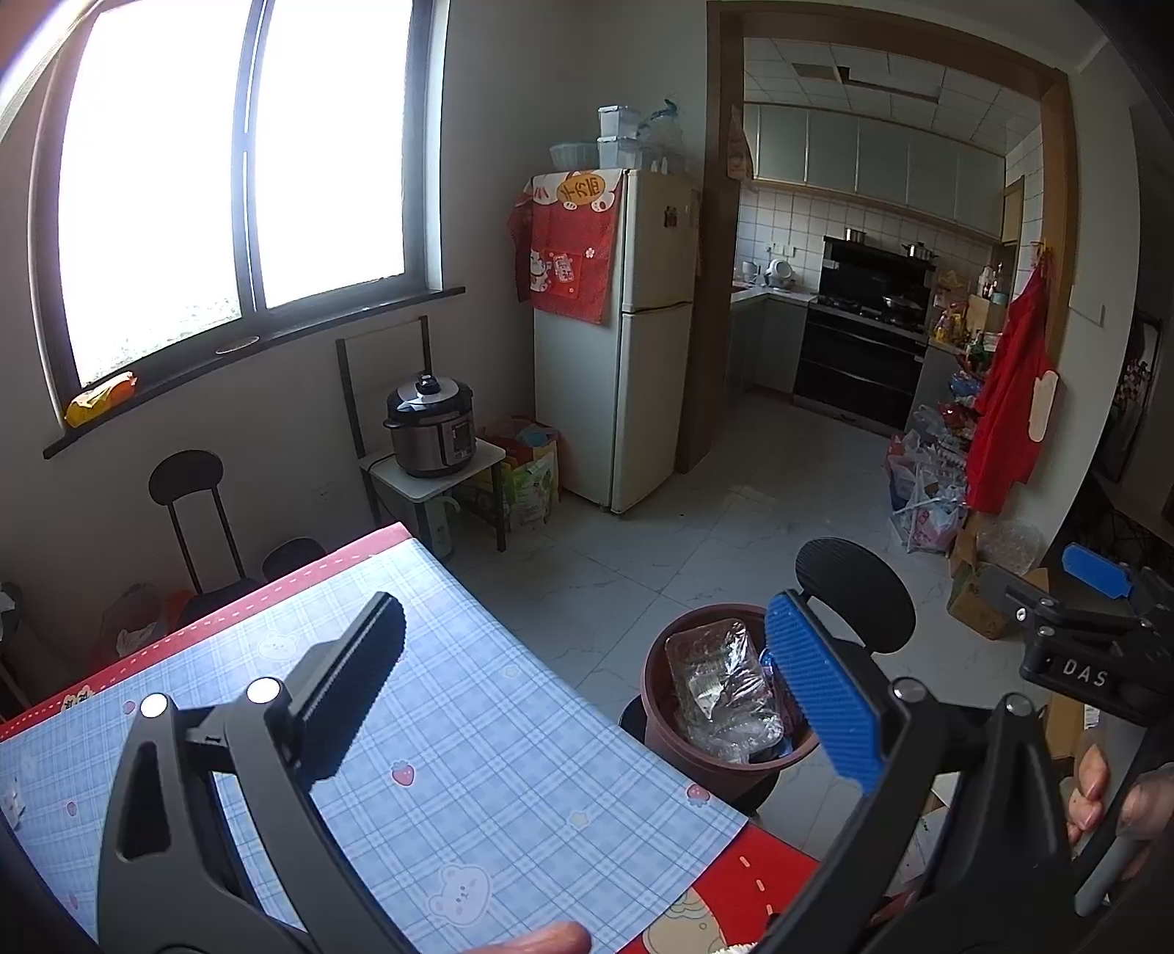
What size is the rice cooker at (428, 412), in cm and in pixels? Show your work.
Real size ≈ 32.1 cm
Edge pixels: (426, 372), (432, 476)
Size in pixels = √((432 − 426)² + (476 − 372)²) = 104 px
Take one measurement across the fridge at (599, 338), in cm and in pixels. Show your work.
Real size ≈ 64.1 cm
Edge pixels: (534, 331), (687, 348)
Size in pixels = √((687 − 534)² + (348 − 331)²) = 154 px
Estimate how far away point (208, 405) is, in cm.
95.0
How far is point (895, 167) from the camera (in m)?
2.031
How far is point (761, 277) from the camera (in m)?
3.166
